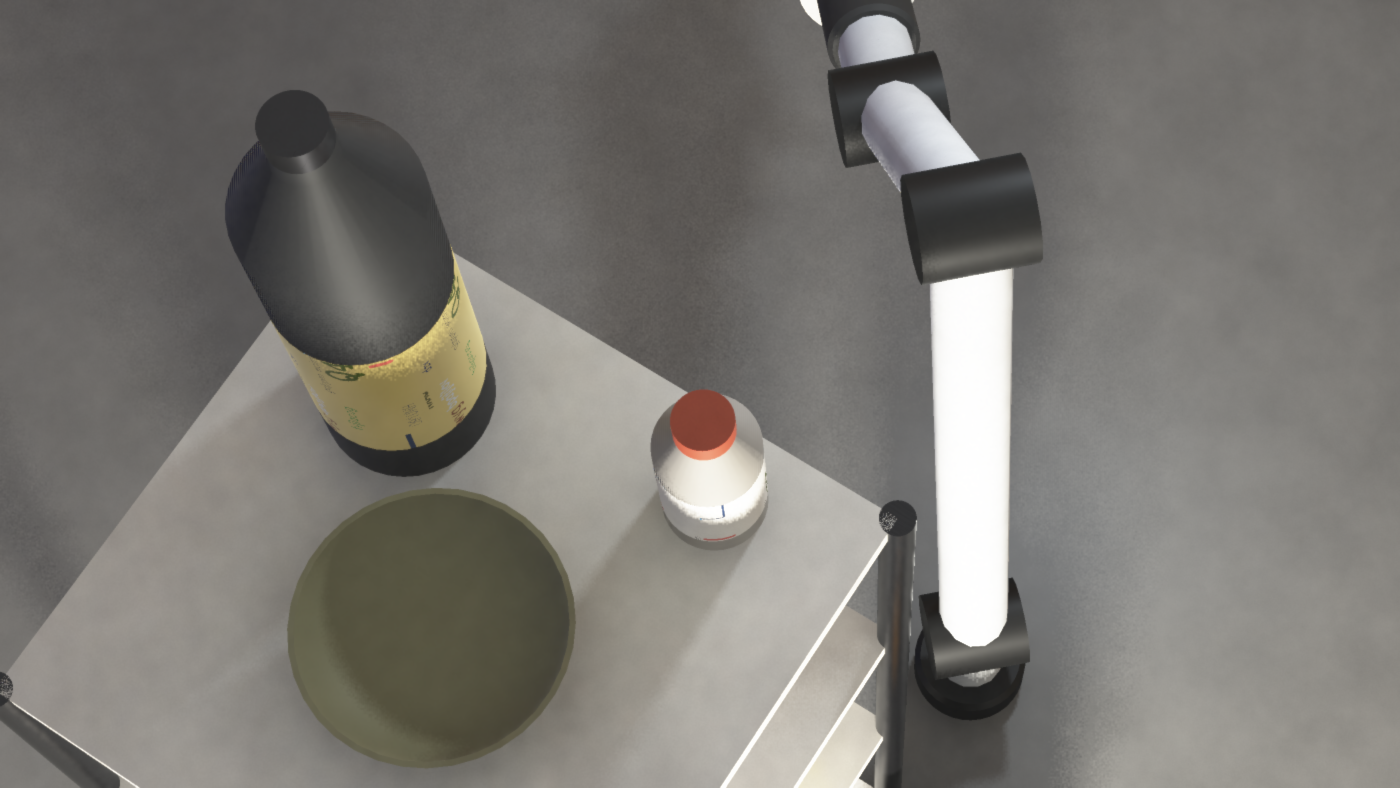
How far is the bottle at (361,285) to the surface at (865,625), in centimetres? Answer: 50 centimeters
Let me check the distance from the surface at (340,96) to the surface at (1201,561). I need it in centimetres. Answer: 75 centimeters
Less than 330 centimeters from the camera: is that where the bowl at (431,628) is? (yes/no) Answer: Yes
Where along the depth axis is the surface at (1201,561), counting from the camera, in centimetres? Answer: 204 centimeters
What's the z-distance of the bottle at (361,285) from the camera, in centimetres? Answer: 118 centimeters
